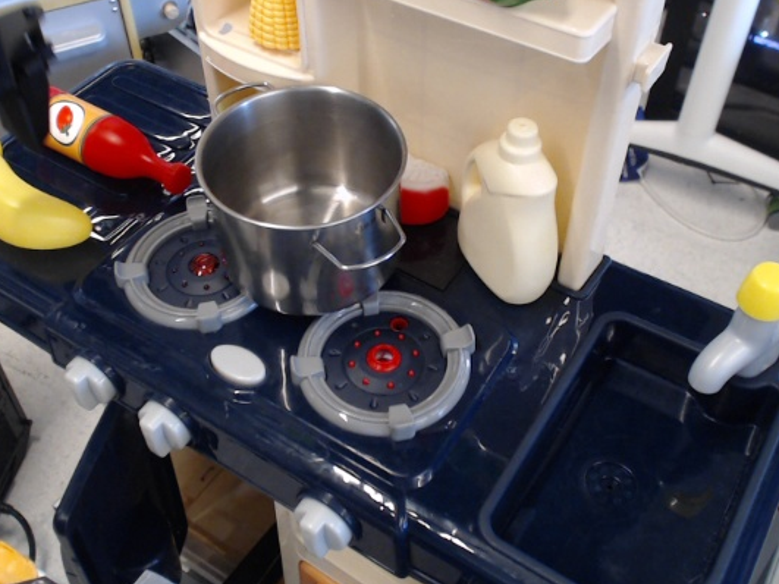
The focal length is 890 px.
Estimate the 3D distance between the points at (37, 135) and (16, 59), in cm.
4.2
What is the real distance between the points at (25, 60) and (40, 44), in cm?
1.6
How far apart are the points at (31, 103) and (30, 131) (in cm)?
2.3
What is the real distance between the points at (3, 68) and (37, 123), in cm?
6.5
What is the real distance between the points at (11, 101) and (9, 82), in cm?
6.1
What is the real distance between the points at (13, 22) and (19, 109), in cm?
4.6
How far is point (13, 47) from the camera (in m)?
0.384
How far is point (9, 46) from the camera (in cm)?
38.1
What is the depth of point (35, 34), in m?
0.405
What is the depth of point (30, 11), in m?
0.397
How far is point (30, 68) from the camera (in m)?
0.398
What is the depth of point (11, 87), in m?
0.368
